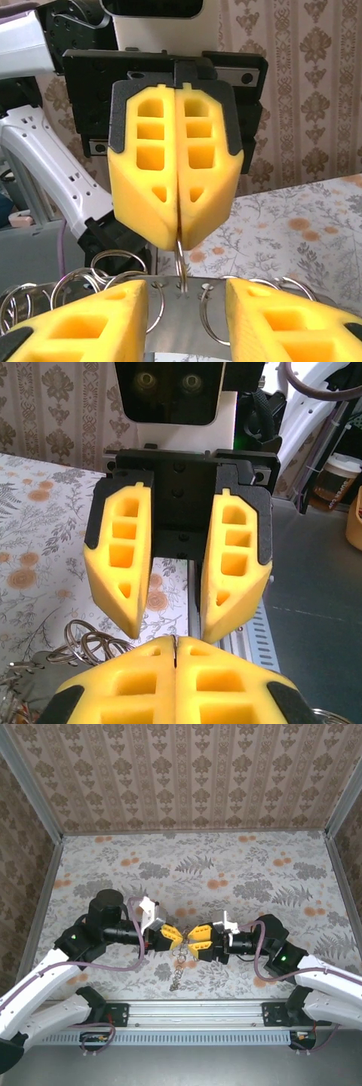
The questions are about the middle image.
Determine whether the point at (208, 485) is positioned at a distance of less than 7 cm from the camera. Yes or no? no
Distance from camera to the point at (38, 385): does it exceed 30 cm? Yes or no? yes
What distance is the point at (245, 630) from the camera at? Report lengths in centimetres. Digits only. 45
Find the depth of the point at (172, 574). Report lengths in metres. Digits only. 0.51
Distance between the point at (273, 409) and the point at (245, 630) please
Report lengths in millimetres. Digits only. 313
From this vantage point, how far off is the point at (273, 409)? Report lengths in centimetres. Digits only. 27
